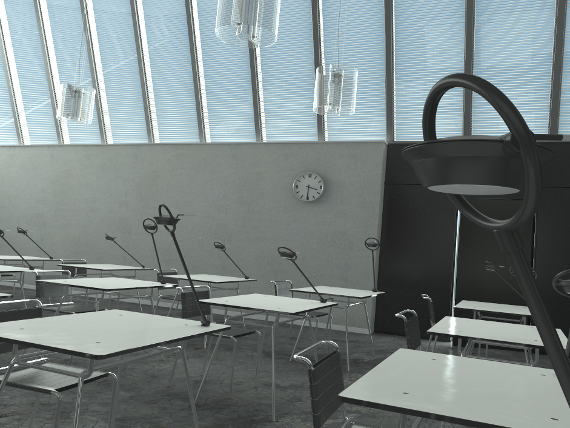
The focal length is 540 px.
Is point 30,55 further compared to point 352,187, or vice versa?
point 30,55

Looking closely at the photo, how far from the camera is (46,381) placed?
7.48 ft

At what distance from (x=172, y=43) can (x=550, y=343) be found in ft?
28.0

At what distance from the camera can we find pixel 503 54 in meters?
6.53

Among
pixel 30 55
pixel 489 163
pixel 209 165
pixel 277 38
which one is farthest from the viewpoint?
pixel 30 55

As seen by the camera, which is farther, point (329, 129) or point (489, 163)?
point (329, 129)

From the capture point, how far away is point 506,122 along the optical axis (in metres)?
0.38

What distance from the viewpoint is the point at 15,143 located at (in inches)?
396

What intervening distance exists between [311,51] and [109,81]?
3579mm

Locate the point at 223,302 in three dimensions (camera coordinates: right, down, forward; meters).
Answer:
(-0.40, 0.58, 3.51)

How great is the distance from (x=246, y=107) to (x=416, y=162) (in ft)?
25.5

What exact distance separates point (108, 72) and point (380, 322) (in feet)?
19.4

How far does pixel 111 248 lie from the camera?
867cm

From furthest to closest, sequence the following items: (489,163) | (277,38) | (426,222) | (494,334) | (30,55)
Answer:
(30,55), (277,38), (426,222), (494,334), (489,163)

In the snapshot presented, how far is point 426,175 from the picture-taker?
0.44 m

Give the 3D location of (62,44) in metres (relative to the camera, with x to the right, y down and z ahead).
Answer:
(-3.79, -2.88, 9.10)

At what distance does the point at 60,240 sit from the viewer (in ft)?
29.9

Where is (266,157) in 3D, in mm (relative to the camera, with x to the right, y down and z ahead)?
(-263, -819, 7753)

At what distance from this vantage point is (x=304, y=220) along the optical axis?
7.42m

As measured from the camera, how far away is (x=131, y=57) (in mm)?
8623

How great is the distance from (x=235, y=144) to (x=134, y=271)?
2575 millimetres

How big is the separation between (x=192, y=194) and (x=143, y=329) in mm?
5991

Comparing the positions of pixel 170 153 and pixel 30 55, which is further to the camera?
pixel 30 55
